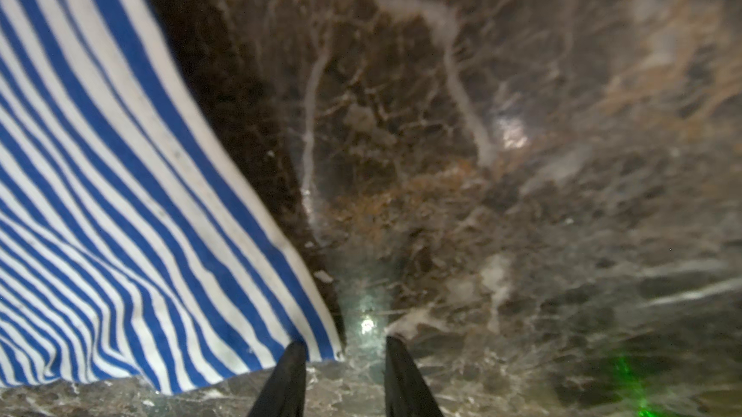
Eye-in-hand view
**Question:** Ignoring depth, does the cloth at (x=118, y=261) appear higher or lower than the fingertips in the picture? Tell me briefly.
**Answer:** In the picture, the cloth at (x=118, y=261) appears higher than the fingertips.

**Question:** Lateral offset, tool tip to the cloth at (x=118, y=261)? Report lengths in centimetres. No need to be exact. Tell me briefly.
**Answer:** Measured left/right from the fingertips, the cloth at (x=118, y=261) sits 7 cm to the left.

